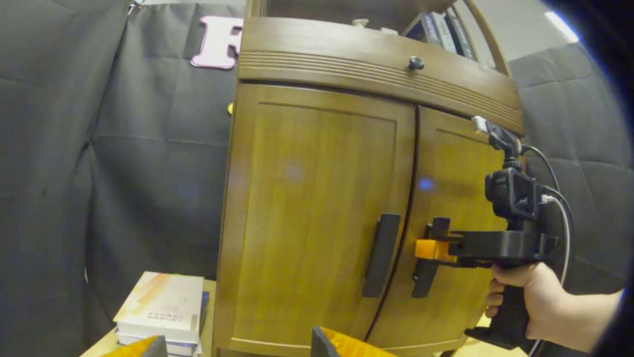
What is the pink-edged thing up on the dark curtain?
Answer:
A letter F
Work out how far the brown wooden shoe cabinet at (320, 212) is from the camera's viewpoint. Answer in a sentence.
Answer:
It's 41.9 centimetres away.
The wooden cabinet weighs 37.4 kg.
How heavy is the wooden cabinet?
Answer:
37.4 kg
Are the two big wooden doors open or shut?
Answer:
The two wooden doors are shut.
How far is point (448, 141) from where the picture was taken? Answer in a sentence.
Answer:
It's roughly 44.2 centimetres from the lens.
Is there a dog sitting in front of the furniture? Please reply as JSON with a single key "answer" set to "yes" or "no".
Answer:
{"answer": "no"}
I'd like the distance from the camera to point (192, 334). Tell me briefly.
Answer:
Maybe 40.1 centimetres.
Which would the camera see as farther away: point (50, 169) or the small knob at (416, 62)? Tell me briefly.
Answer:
Point (50, 169), by depth.
